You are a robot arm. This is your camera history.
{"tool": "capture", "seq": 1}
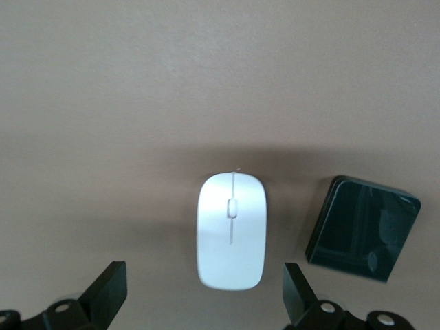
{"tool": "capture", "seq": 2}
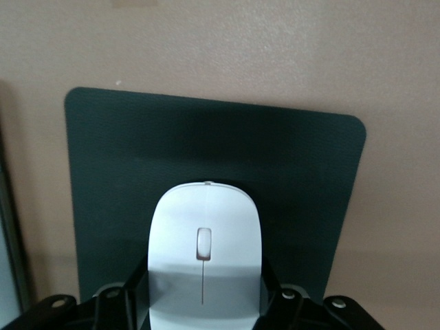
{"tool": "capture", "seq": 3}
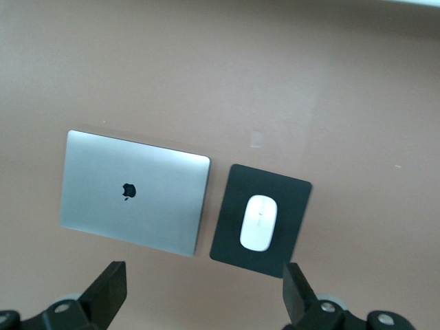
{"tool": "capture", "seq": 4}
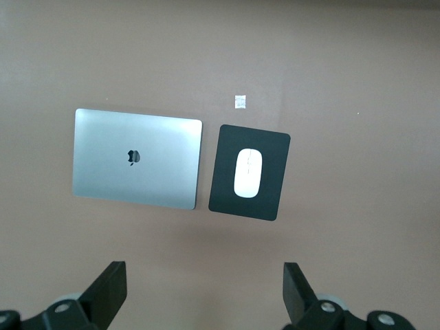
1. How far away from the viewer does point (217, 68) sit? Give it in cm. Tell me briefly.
Close to 60.1 centimeters.
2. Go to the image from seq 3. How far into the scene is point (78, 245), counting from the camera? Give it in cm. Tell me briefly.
59.2 centimeters from the camera.
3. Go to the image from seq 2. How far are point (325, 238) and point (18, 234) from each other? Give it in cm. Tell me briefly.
Best guess: 19.5 centimeters.
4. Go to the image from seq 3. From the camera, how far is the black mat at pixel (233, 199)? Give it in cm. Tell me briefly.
Roughly 53.5 centimeters from the viewpoint.
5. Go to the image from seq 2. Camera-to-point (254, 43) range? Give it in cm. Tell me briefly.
Maybe 12.9 centimeters.
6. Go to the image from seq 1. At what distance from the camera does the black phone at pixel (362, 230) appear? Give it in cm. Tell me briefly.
About 23.0 centimeters from the camera.
